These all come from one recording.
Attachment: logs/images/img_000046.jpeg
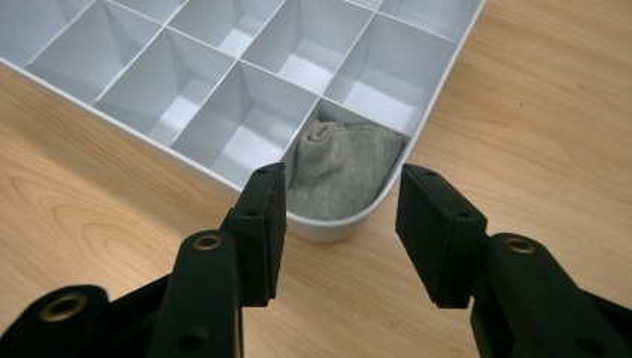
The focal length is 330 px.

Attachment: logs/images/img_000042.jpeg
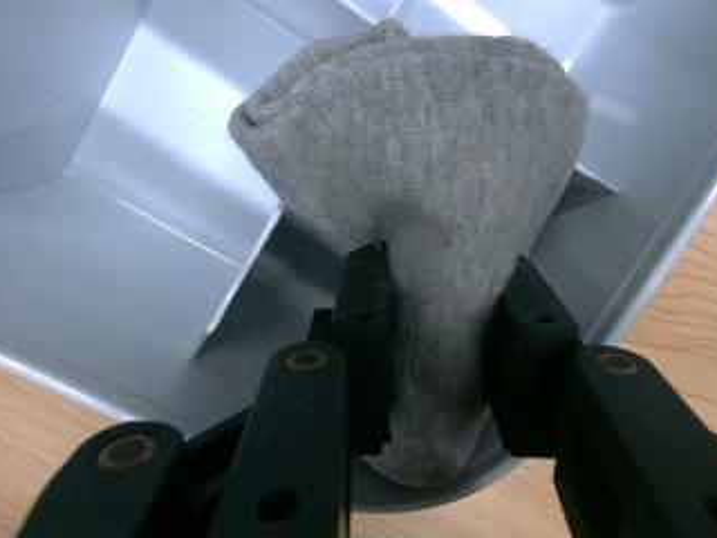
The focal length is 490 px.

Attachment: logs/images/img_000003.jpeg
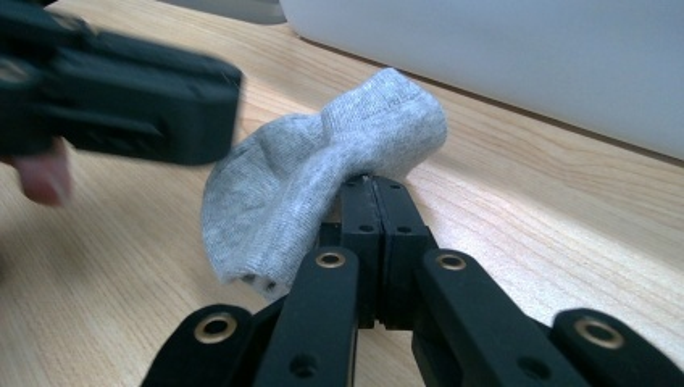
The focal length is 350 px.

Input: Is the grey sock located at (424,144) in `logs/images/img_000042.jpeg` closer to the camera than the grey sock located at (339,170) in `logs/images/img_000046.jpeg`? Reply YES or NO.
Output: YES
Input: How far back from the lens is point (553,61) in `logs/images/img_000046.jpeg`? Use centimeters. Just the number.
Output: 27.1
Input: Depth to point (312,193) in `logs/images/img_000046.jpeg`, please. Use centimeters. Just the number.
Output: 21.4
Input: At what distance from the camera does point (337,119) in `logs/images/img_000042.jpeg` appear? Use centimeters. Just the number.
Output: 8.3
